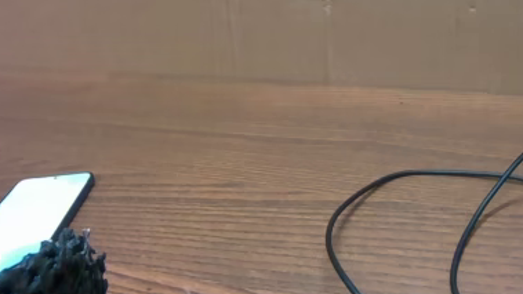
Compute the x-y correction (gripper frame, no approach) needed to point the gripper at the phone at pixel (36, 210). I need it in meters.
It's 0.267 meters left and 0.190 meters down.
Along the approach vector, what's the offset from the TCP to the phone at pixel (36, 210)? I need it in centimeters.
25.1 centimeters in the pointing direction.
